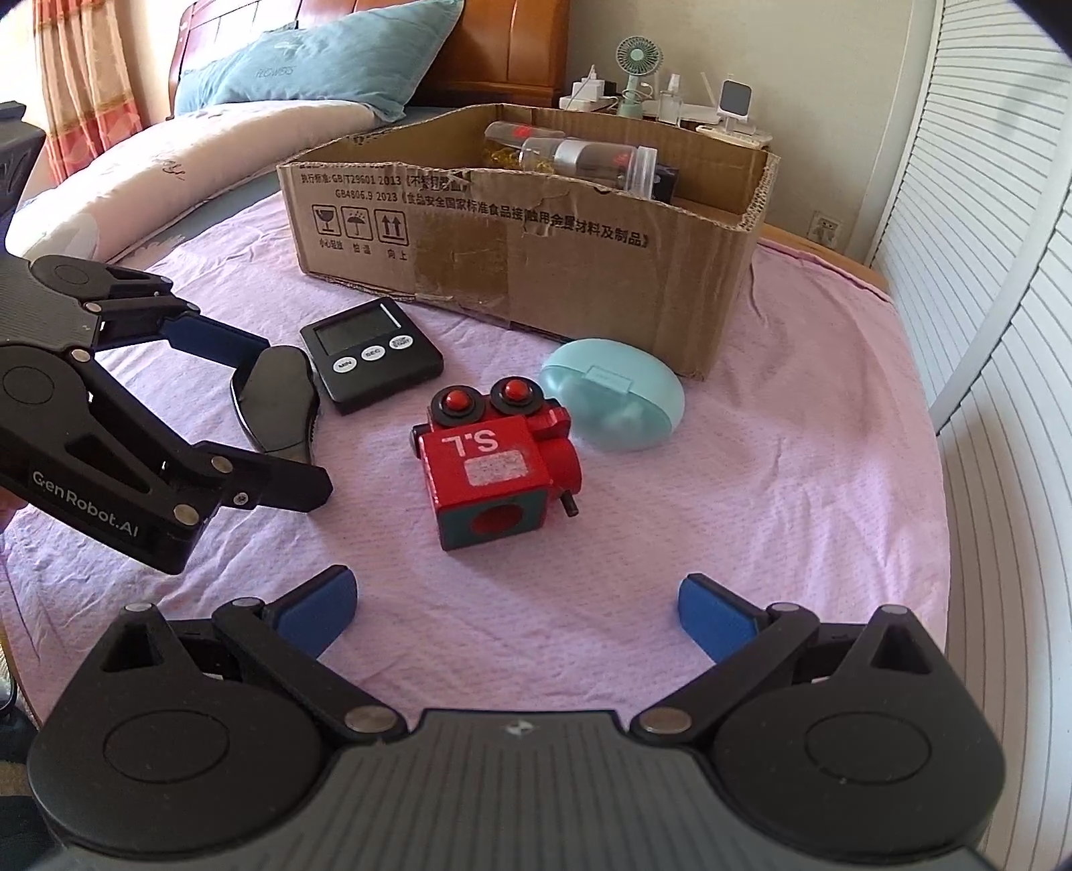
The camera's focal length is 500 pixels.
Input: To pick up the red toy train, how wide is it across, in millimeters?
Output: Roughly 48 millimeters.
Input: Next: the pale blue case or the black timer, which is closer to the camera?
Output: The pale blue case.
Input: what is distance of the red toy train to the camera
In millimeters, please.
Output: Roughly 151 millimeters.
Input: how far away is the red toy train at (500, 463) from the pale blue case at (614, 403)
In millimeters, please.
Output: Roughly 57 millimeters.
